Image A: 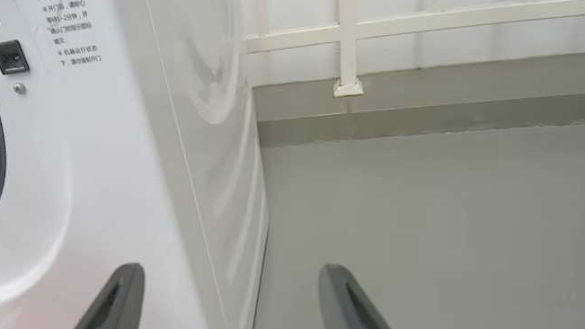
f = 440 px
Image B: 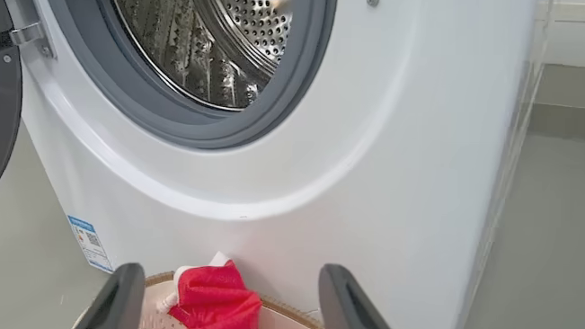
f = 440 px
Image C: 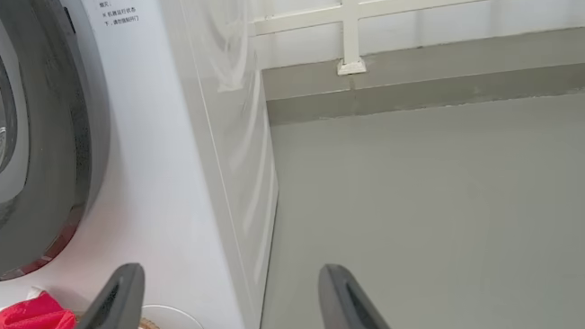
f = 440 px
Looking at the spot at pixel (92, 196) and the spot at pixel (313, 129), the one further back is the spot at pixel (313, 129).
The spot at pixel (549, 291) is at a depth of 650 millimetres.
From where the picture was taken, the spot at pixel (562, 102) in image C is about 1133 millimetres away.
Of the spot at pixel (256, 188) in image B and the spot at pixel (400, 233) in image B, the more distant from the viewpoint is the spot at pixel (256, 188) in image B.
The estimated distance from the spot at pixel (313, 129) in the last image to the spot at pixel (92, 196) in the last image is 815 millimetres.
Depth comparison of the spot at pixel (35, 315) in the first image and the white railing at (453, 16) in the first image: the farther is the white railing at (453, 16) in the first image.
